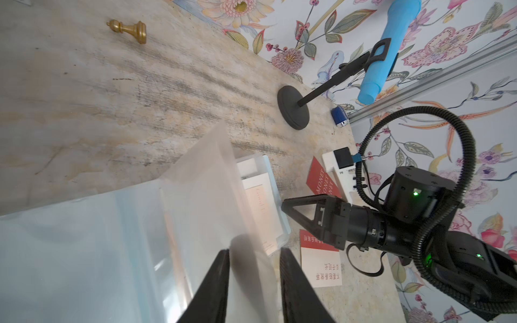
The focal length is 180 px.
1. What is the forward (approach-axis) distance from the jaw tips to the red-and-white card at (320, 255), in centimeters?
Close to 18.8 centimeters.
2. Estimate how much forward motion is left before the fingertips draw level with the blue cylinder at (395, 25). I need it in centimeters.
About 31.2 centimeters along the axis.
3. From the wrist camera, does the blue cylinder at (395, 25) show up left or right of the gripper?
Easy: right.
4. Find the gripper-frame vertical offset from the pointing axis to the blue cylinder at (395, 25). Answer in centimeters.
The gripper's vertical error to the blue cylinder at (395, 25), expressed in its own frame, is 13.8 centimeters up.
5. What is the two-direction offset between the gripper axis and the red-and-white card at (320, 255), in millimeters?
Move 134 millimeters to the right and 252 millimeters down.
